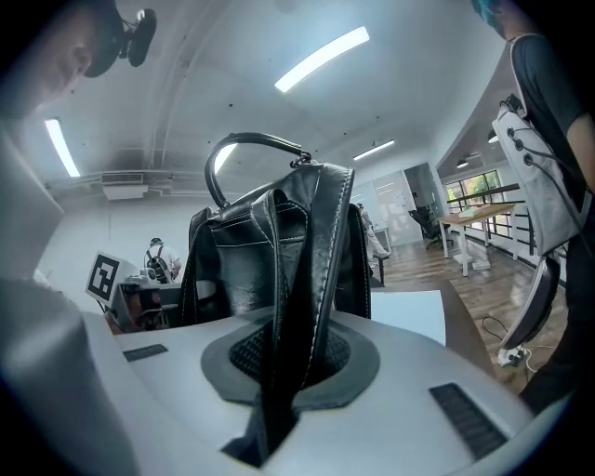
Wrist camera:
- how far is it the spot at pixel 407,191 to the spot at pixel 263,125
Measure in feet. A rough figure will do. Don't use digits.
- Sixteen feet.
- Next, the distance between the spot at pixel 381,152 and the spot at pixel 391,197. Measure in feet. A rough figure will do. Don't use digits.
- Five feet.
- From the camera, how far is the spot at pixel 181,231, in feet? A rough figure will do. Don't use digits.
- Eleven feet.
- What's the camera depth reading for the spot at pixel 391,197, in feet? A rough figure will do. Don't use digits.
- Fourteen feet.
- In this picture, how far from the camera is the spot at pixel 263,125, in feet? A rough figure will do. Don't use digits.
- Nine feet.
- The spot at pixel 407,191 is how far from the camera, in feet? A rough figure will do. Don't use digits.
- Thirteen feet.
